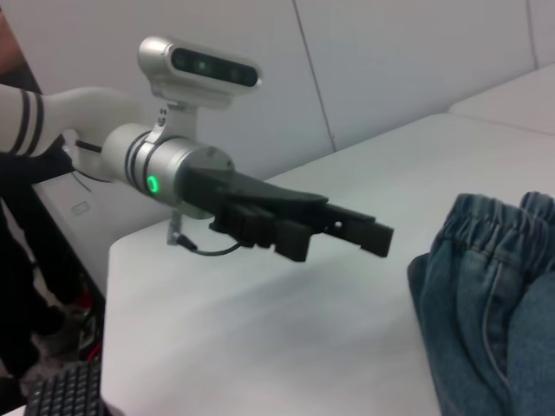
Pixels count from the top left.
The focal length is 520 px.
[INFO] nearer the camera, the point at x=266, y=34 or the point at x=89, y=375: the point at x=89, y=375
[INFO] depth at the point at x=247, y=98: 84.3 cm
[INFO] the point at x=315, y=123 camera distance: 88.3 cm
[INFO] the point at x=211, y=125 depth from viewpoint: 84.4 cm
[INFO] the point at x=217, y=310 distance from viewpoint: 54.2 cm
